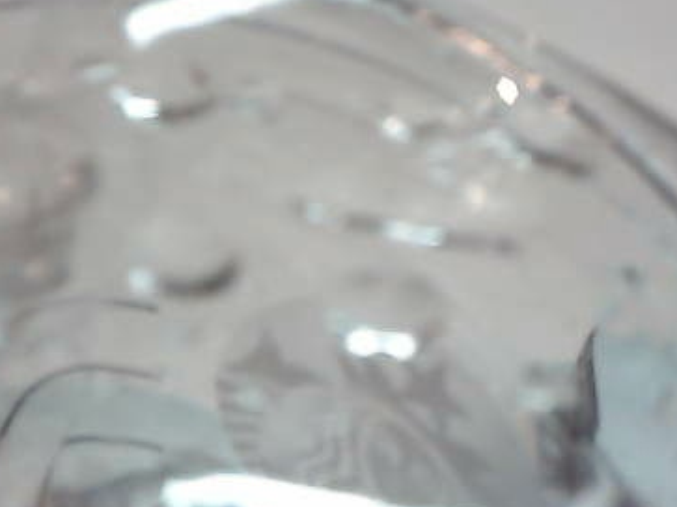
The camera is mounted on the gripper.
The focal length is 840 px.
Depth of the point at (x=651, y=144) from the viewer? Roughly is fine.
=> Approximately 257 millimeters.
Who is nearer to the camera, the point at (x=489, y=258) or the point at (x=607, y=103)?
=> Pretty sure it's the point at (x=489, y=258).
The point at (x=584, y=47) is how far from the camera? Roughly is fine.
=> It's roughly 294 millimeters from the lens.
